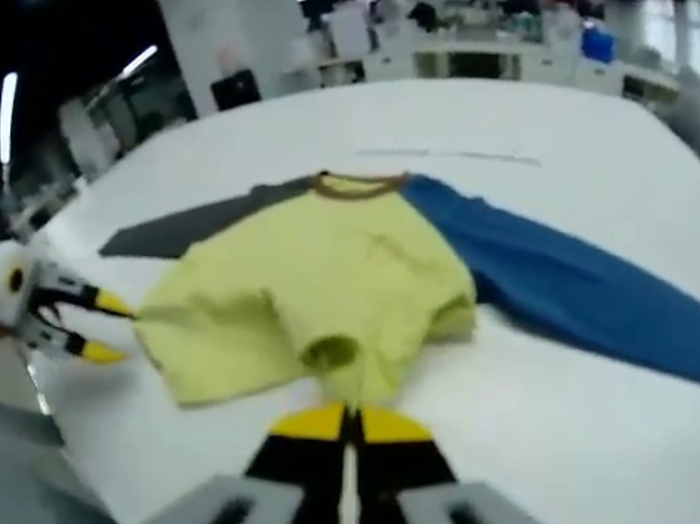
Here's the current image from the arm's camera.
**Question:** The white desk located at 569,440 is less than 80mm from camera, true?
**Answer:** Nope

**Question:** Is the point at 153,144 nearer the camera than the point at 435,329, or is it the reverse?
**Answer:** The point at 435,329

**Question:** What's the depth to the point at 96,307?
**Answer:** 233mm

